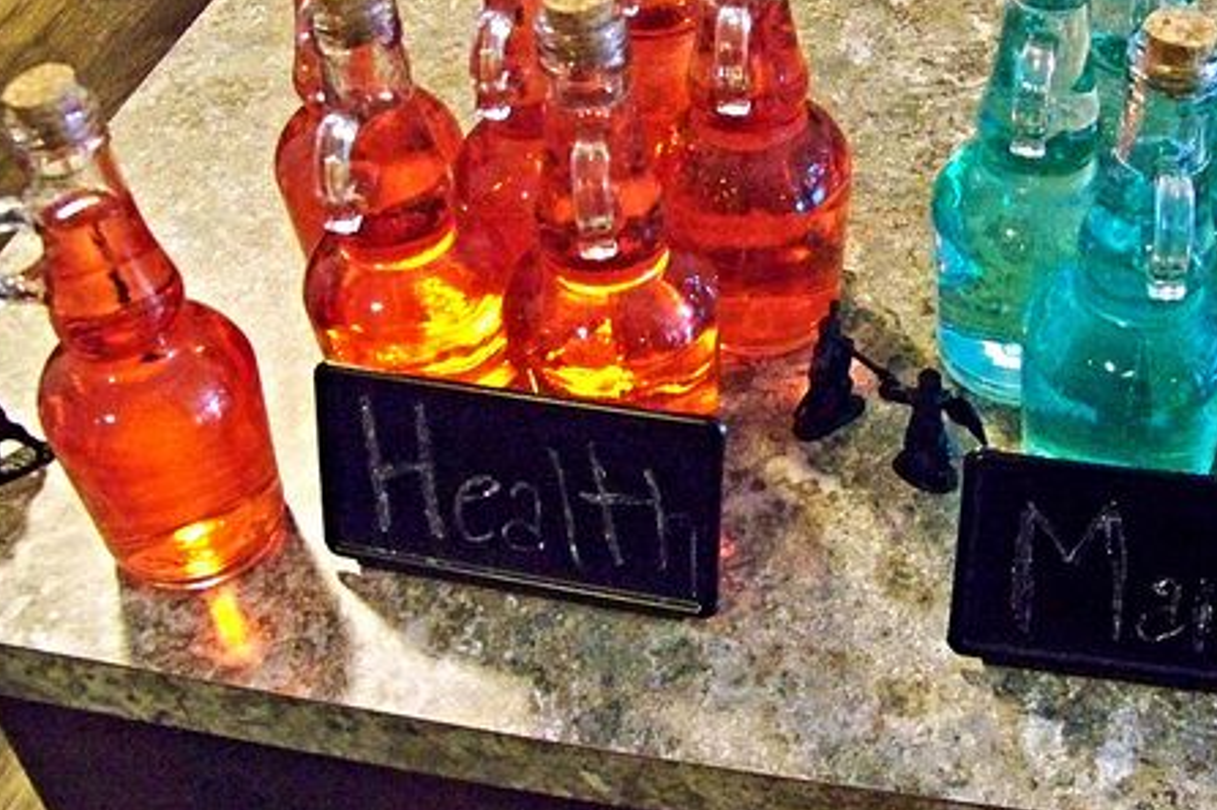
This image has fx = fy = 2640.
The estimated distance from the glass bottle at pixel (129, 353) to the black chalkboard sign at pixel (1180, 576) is 29.6 cm.
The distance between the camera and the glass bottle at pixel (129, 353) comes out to 73.1 cm.
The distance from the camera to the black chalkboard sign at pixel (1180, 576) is 72.3 cm.
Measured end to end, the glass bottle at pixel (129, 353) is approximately 15.0 cm.
